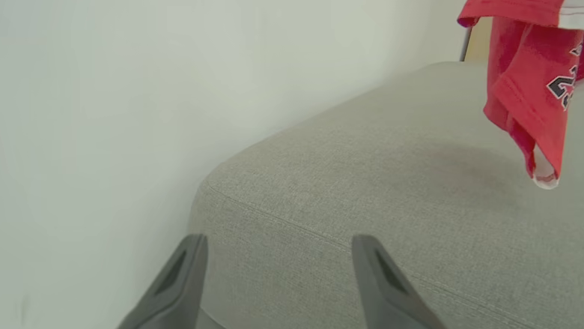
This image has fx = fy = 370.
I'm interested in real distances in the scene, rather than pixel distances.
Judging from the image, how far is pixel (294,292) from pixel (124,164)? 30.9 centimetres
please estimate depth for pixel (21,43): 38.8 centimetres
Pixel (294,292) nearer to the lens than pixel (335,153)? yes
